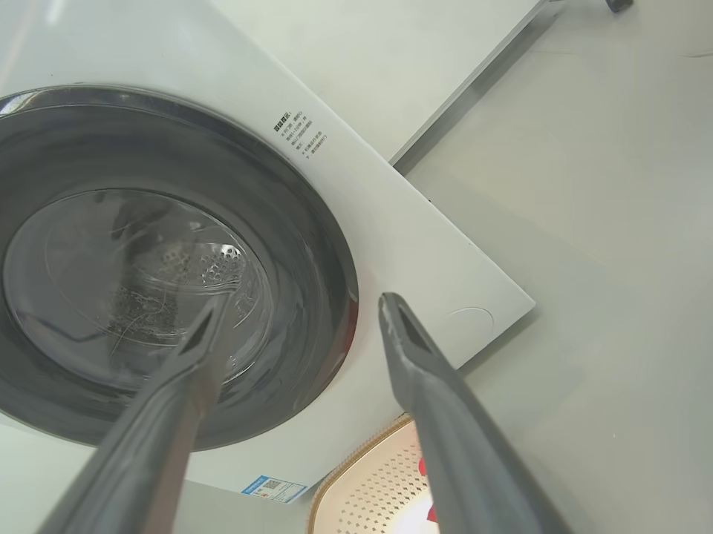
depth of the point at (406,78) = 92.8 cm.
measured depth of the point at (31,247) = 35.2 cm.
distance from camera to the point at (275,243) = 39.9 cm.
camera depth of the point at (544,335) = 54.6 cm.
